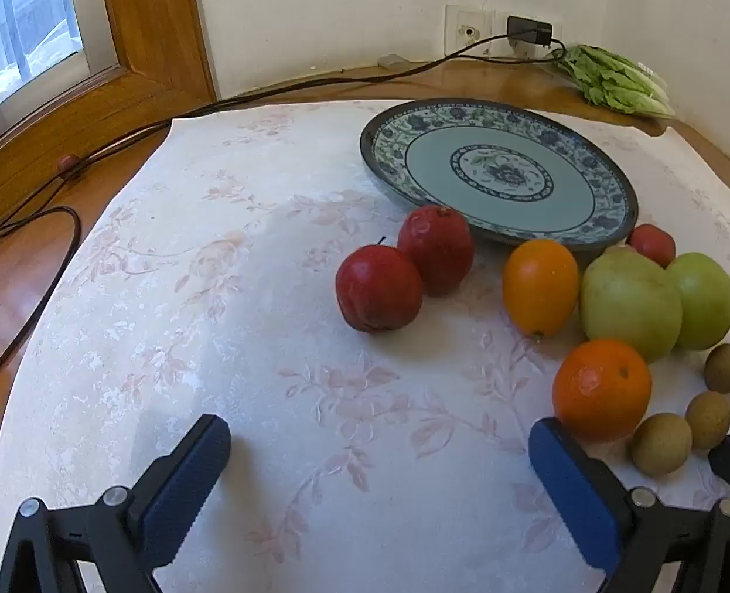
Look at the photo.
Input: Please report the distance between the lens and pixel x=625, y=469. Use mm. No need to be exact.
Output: 92 millimeters.
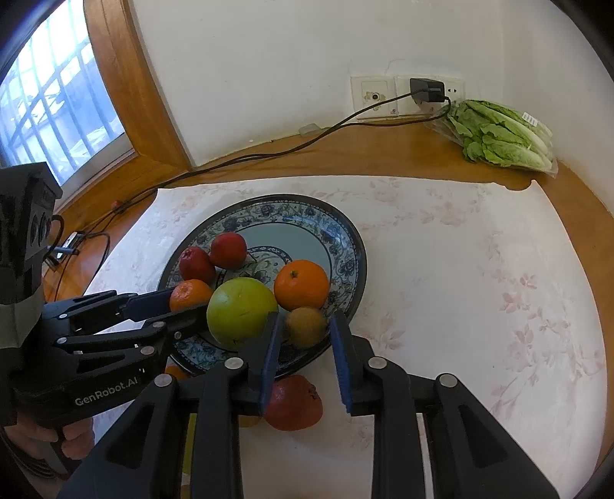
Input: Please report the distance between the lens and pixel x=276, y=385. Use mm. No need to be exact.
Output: 111 millimeters.
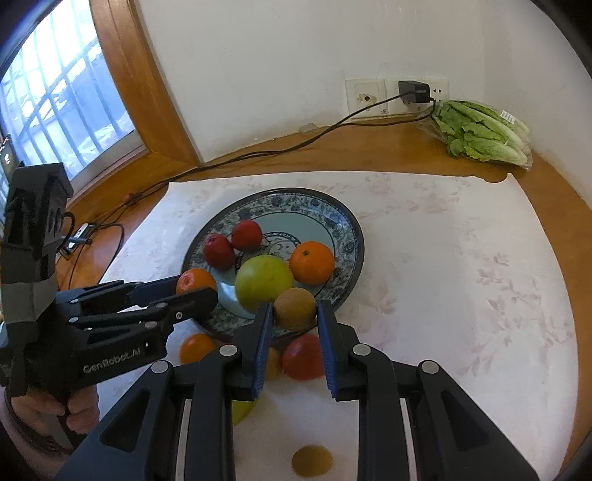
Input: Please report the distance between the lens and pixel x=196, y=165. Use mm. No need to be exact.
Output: 435 millimeters.
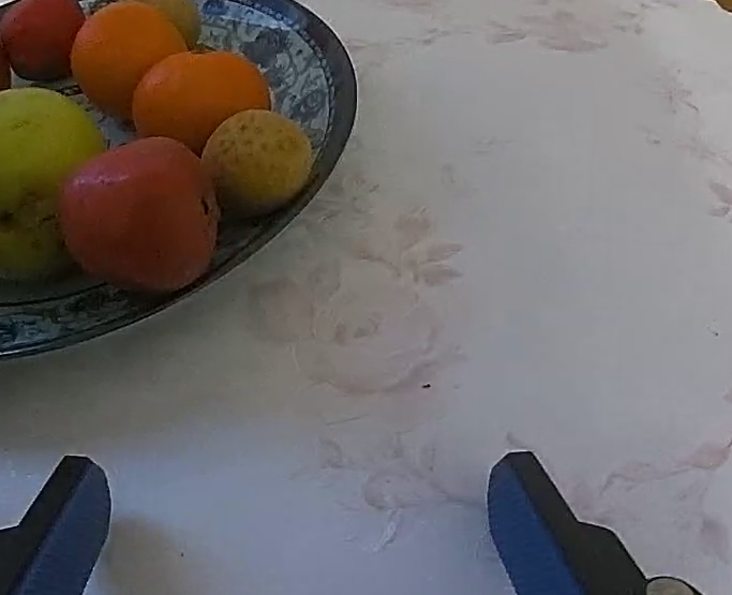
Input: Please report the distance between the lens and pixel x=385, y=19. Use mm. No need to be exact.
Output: 240 millimeters.
